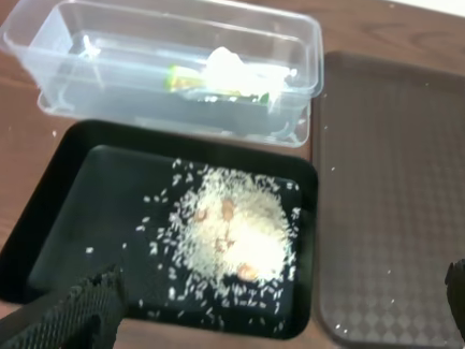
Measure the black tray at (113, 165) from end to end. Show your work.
True size ~ 27.3 cm
Edges: (26, 207), (313, 247)
Size in the image = sqrt((313 - 26)**2 + (247 - 207)**2) = 290 px
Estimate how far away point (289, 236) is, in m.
0.383
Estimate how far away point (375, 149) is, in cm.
46.7
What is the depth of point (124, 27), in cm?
44.6
